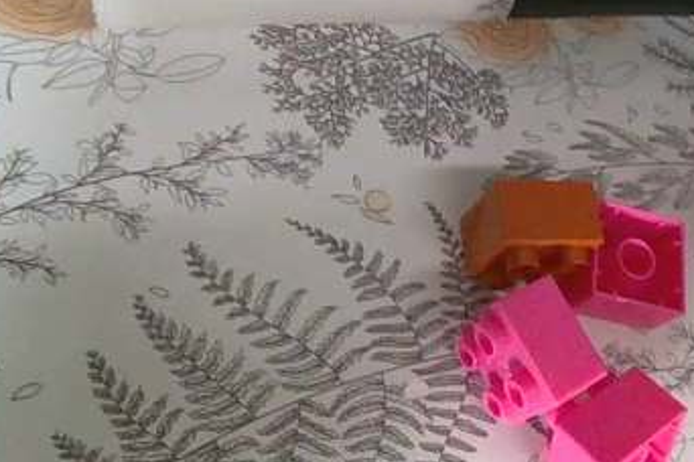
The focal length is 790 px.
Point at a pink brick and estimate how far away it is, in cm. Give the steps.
Pixel: (530, 349)
Edge pixels: (497, 303), (557, 405)
Span in pixels = sqrt((557 - 497)^2 + (405 - 303)^2) = 118 px
Real span: about 3.0 cm
Depth = focal length * real span / span in pixels = 790 * 3.0 / 118 = 20.1 cm
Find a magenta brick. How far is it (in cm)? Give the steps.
Pixel: (630, 284)
Edge pixels: (614, 321), (644, 213)
Span in pixels = sqrt((644 - 614)^2 + (321 - 213)^2) = 112 px
Real span: about 3.5 cm
Depth = focal length * real span / span in pixels = 790 * 3.5 / 112 = 24.7 cm
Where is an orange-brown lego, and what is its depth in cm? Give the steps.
Pixel: (530, 227)
Edge pixels: (463, 240), (599, 218)
Span in pixels = sqrt((599 - 463)^2 + (240 - 218)^2) = 138 px
Real span: about 4.2 cm
Depth = focal length * real span / span in pixels = 790 * 4.2 / 138 = 24.0 cm
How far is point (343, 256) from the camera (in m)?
0.231
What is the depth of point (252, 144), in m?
0.234
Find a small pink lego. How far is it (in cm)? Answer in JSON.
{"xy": [611, 440], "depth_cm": 20.3}
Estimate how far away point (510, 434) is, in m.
0.230
